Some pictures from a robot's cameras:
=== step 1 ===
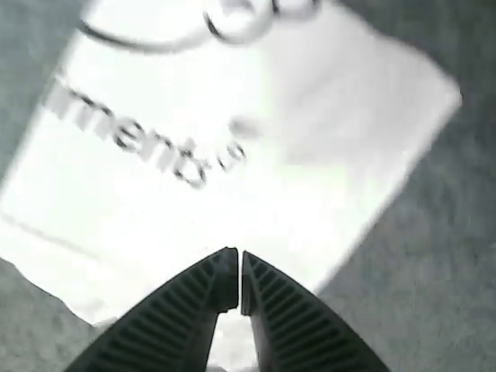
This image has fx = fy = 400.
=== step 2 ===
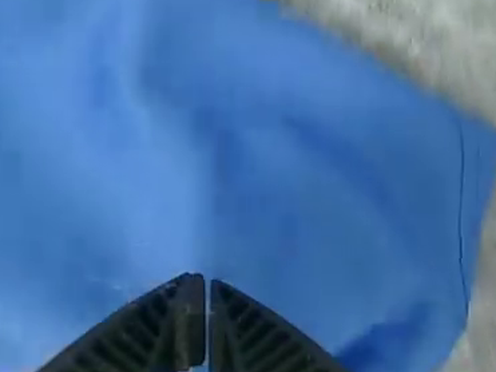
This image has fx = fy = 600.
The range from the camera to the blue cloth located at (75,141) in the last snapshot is 156mm.
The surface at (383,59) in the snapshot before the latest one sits 173mm from the camera.
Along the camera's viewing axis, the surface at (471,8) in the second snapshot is 163mm out.
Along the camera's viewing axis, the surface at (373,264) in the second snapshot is 165mm out.
